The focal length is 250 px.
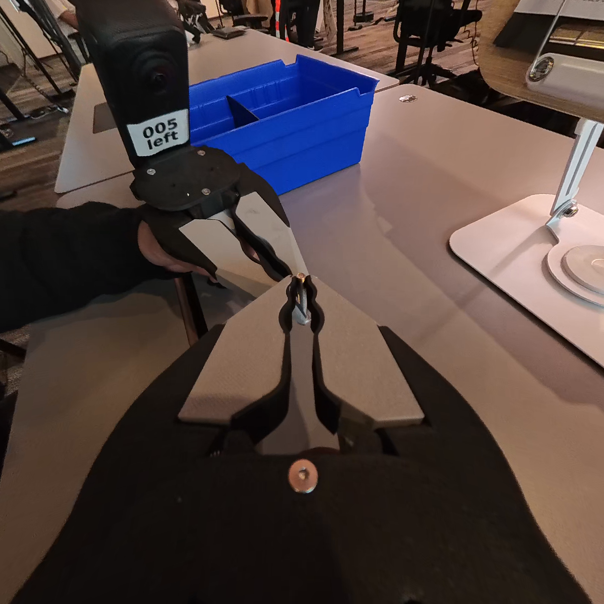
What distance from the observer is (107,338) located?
0.261m

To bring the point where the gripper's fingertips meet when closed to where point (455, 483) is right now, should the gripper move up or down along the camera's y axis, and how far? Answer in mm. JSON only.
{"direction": "down", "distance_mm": 52}

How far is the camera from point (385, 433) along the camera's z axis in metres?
0.061

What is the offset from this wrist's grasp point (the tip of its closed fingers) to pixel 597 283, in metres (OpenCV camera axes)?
(0.260, -0.002, 0.070)

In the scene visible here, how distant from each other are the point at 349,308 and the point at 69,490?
247mm

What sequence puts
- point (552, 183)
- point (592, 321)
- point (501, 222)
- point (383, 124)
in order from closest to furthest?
1. point (592, 321)
2. point (501, 222)
3. point (552, 183)
4. point (383, 124)

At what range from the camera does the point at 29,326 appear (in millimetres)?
276

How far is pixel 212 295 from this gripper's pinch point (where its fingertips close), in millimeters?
159

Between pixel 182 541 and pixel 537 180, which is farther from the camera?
pixel 537 180

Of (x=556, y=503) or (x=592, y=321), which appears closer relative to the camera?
(x=556, y=503)

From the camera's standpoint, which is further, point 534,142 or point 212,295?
point 534,142

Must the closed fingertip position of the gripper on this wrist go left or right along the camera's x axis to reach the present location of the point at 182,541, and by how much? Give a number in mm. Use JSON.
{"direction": "left", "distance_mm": 19}

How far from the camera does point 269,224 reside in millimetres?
179

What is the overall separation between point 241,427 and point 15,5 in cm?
657.9

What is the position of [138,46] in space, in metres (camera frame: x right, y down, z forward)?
(-0.076, -0.119, 0.118)

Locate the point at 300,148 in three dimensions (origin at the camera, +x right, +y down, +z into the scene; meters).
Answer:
(-0.001, -0.201, 0.333)

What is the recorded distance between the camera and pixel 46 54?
409.0 centimetres

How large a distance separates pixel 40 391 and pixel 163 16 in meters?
0.303

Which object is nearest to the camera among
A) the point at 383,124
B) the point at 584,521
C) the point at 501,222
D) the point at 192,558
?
the point at 192,558

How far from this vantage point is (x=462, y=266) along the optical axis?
0.869 ft

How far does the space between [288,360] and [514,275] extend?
0.896 ft

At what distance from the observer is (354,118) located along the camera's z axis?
33.8 cm

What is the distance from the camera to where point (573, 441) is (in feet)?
0.559

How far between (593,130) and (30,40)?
6.949 metres

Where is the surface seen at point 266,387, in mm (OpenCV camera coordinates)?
(-10, 24, 72)

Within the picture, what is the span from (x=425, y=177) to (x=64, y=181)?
2.096ft

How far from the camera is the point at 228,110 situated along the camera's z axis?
43.1cm
